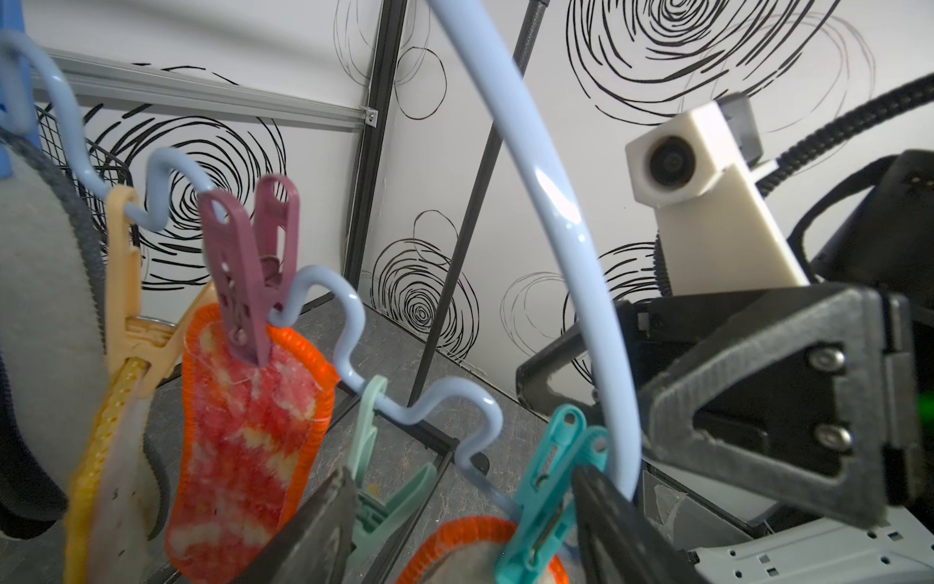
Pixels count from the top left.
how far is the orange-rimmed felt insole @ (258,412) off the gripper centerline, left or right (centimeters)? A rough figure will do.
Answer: 7 to the left
